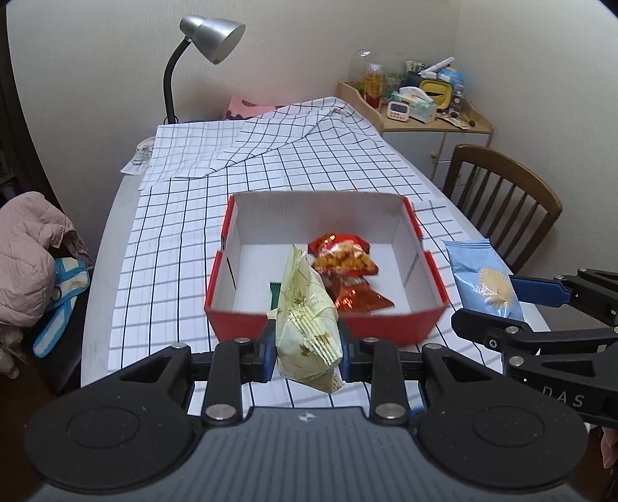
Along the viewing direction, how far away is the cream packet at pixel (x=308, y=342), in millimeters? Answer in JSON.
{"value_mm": 126}
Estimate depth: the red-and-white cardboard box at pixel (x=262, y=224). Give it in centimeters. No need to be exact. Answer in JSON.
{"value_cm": 48}
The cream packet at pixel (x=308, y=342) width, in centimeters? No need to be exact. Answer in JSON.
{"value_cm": 3}
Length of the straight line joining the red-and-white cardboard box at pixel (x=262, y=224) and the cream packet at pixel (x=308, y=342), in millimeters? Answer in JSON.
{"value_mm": 376}
